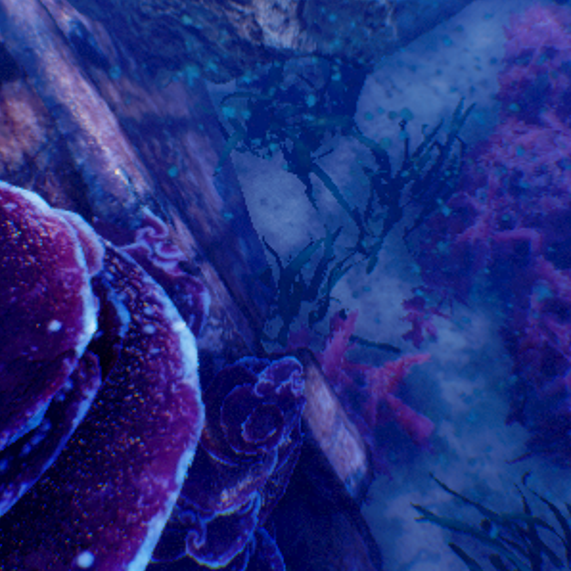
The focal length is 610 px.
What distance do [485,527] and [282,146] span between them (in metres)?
3.69

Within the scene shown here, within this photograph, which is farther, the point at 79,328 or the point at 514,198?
the point at 514,198

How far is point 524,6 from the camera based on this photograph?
632 cm

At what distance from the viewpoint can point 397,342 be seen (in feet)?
18.3

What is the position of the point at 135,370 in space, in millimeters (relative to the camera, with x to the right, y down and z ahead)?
(-626, 332, 2613)

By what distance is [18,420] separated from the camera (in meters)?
1.83

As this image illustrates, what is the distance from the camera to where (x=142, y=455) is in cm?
244

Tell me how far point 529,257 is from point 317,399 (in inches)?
99.5

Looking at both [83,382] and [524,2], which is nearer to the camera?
[83,382]

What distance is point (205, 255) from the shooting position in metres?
4.19

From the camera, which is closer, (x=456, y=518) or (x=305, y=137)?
(x=456, y=518)

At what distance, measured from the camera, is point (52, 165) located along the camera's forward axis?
131 inches

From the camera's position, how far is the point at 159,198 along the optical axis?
12.7 ft

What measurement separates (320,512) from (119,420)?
1998mm

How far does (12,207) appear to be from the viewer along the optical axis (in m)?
2.02

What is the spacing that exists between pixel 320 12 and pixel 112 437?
3108mm

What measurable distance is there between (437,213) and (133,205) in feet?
10.4

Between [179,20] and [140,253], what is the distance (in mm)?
1797

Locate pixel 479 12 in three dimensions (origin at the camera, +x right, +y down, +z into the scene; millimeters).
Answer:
(2160, -3049, 6458)

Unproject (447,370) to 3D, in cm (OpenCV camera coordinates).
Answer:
(135, 67, 535)

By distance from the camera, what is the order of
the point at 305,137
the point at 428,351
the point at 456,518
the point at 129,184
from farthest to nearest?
the point at 305,137, the point at 428,351, the point at 456,518, the point at 129,184

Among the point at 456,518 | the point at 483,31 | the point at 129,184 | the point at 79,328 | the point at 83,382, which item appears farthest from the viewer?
the point at 483,31

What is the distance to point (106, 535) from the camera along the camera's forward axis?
7.43 feet
